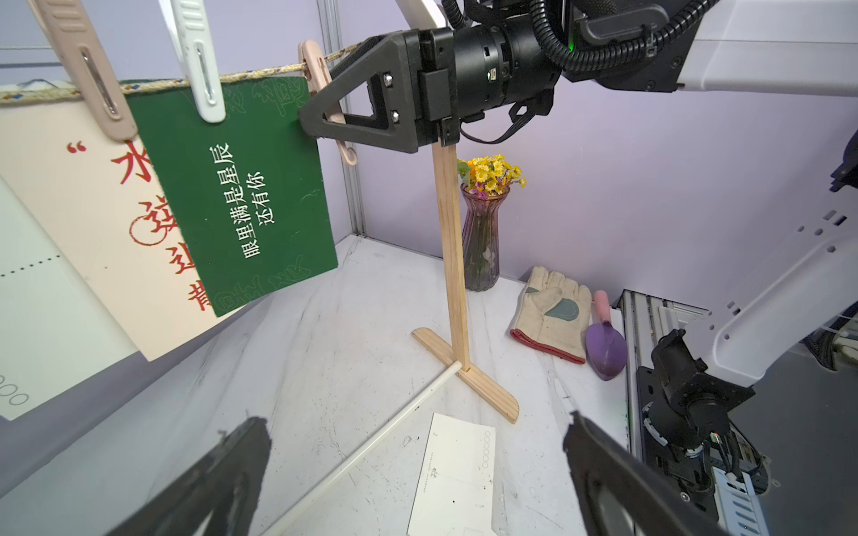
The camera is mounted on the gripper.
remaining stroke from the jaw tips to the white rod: 0.184m.
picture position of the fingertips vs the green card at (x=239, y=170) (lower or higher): Lower.
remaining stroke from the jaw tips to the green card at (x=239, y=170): 0.136m.
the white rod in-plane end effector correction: Left by 0.097m, down by 0.317m.
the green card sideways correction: Left by 0.118m.
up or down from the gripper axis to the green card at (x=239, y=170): Up.
